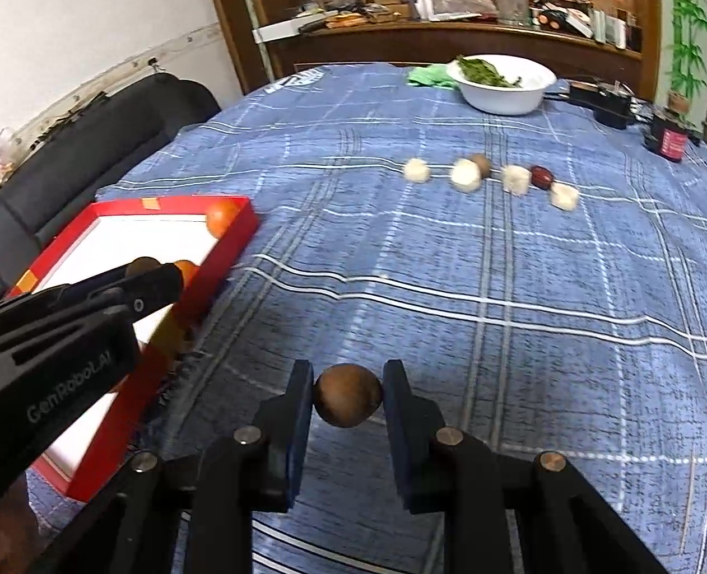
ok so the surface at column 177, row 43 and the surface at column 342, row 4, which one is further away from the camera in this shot the surface at column 177, row 43
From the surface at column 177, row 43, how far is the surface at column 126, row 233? about 138.2 centimeters
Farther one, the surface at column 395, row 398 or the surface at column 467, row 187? the surface at column 467, row 187
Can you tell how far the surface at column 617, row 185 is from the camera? about 24.4 centimeters
